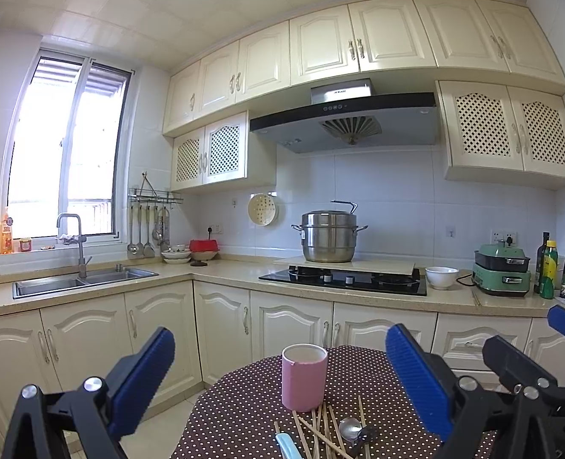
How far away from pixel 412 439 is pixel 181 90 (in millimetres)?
1998

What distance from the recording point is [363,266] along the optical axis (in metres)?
1.025

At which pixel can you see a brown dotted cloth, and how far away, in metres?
(235, 450), 0.267 metres

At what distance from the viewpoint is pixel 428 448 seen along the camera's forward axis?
216mm

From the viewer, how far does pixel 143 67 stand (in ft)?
4.495

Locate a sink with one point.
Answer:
(81, 282)

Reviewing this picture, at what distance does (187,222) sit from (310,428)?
5.575ft

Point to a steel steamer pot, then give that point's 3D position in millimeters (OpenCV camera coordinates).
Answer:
[328, 235], at (189, 25, 1067)

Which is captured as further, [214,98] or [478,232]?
[214,98]

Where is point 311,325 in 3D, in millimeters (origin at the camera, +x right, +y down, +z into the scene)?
(110, 358, 926)

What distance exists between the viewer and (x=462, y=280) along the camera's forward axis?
0.924 m

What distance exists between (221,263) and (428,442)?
143.3 cm

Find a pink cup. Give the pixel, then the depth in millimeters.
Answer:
(304, 376), 360 millimeters

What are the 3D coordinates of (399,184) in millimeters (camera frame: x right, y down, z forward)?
(585, -233, 1203)

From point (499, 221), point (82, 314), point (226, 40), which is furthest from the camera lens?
point (226, 40)

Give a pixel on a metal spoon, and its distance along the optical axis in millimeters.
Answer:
(352, 429), 291 millimeters

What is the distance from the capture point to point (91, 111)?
112.9cm

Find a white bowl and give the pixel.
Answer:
[441,275]

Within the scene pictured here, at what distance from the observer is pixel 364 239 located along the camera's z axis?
1.295 meters

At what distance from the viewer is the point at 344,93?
1.025m

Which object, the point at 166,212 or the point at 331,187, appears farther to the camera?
the point at 166,212

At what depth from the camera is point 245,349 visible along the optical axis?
110.2 centimetres

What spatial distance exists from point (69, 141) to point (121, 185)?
1.508ft
